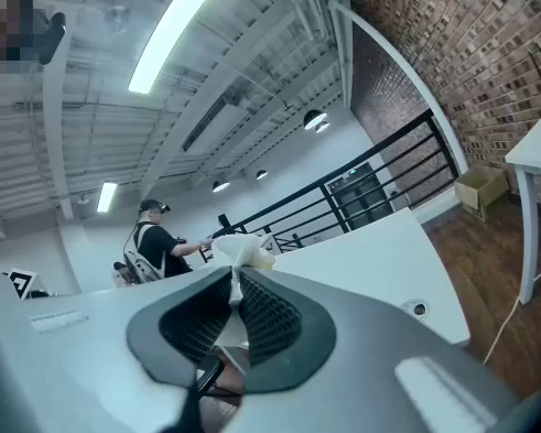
Query: What's the range from the camera to the table at (374,250)?
[A] 562 millimeters [B] 931 millimeters
Result: A
Query: How far is the tissue at (245,250) from where the picture was taken?
[A] 207 millimeters [B] 108 millimeters
Result: B
Query: Between the surface at (120,176) and the table at (374,250), how far is it?
[A] 3891 millimeters [B] 6459 millimeters
Result: A
Query: From where the camera stands, is the surface at (120,176) or the surface at (151,56) closer?
[A] the surface at (151,56) [B] the surface at (120,176)
Result: A
Query: In this picture, how far from the camera is the surface at (130,49)?
[A] 677 millimeters [B] 1263 millimeters [C] 2357 millimeters [D] 4398 millimeters
Result: A
Query: How far into the scene is the surface at (108,86), counting from the camera?
[A] 1814 millimeters [B] 853 millimeters
Result: B
Query: What's the z-distance of the surface at (92,226) from the camera?
[A] 2407 millimeters [B] 8296 millimeters [C] 3635 millimeters [D] 5492 millimeters
Result: A
Query: Is the surface at (181,127) nearer than 950 millimeters to the camera or not?
[A] Yes [B] No
Result: B
